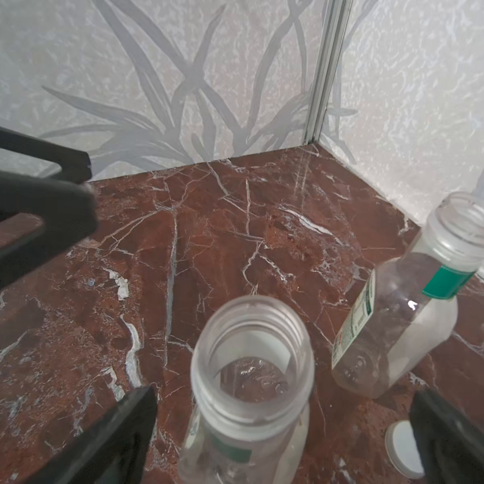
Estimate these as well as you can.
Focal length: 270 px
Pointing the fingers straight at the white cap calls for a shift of 4.2 inches right and 6.7 inches down.
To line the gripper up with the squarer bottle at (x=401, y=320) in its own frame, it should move 3.4 inches right and 1.8 inches down.
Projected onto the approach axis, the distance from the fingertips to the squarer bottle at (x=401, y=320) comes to 3.6 inches.
